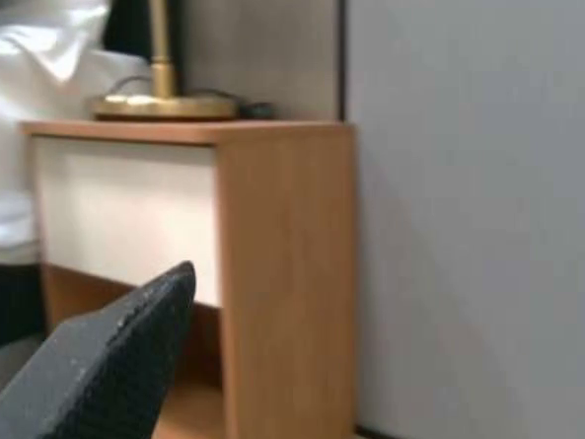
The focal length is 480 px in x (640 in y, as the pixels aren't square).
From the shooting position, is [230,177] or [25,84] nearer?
[230,177]

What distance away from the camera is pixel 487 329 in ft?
2.274

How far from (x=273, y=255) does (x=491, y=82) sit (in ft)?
1.123

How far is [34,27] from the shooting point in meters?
0.758

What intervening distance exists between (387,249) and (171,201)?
1.192 feet

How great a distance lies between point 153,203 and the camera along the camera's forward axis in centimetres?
57.0

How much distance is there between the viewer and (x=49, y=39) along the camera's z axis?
2.506 feet

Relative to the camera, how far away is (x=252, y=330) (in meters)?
0.570

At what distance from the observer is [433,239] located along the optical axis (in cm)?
72.1

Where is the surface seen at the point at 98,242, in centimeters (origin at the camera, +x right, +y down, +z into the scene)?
(-24.3, 2.4, 64.9)

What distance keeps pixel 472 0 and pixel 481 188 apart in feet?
0.631

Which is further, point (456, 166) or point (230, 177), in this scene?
point (456, 166)

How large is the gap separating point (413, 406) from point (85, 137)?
1.904 feet

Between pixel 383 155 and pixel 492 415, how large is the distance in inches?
14.11

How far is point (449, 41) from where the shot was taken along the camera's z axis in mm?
659

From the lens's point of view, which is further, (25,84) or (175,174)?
(25,84)

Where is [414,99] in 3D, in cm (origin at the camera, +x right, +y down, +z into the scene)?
(18.1, -13.3, 70.3)

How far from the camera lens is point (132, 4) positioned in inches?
36.49

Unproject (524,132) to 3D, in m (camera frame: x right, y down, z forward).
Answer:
(0.312, -0.089, 0.616)

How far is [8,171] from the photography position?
2.348ft

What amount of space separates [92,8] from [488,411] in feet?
2.629
